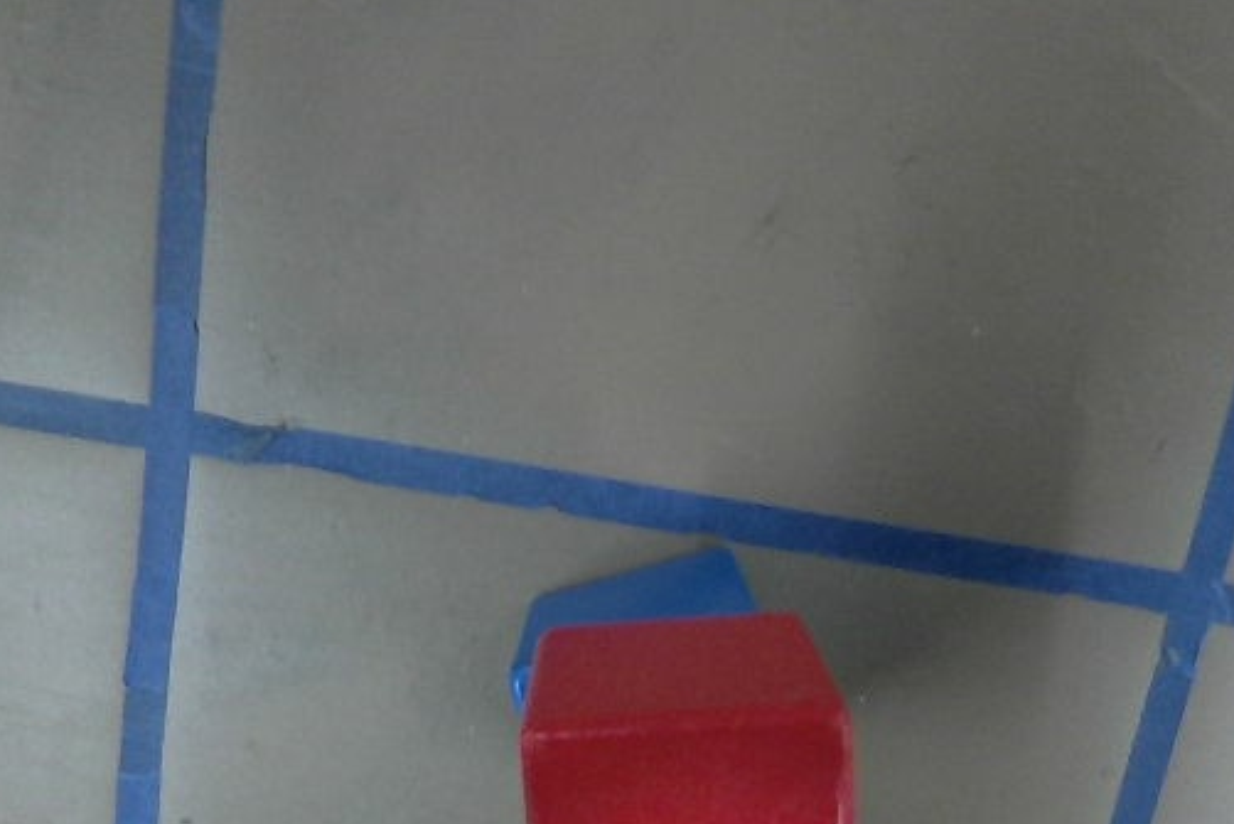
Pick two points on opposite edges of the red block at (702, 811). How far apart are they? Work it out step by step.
Physical span ≈ 4.6 cm
Edges: (530, 821), (852, 804)
Span in the image = √((852 - 530)² + (821 - 804)²) = 322 px
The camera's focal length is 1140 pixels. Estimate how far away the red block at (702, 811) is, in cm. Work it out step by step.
Distance = focal length · physical span / span in the image = 1140 · 4.6 / 322 = 16.3 cm
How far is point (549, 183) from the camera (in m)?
0.24
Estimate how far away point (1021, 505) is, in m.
0.26
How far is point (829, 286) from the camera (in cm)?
24.7
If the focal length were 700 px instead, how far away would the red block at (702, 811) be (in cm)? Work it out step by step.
Distance = focal length · physical span / span in the image = 700 · 4.6 / 322 = 10.0 cm
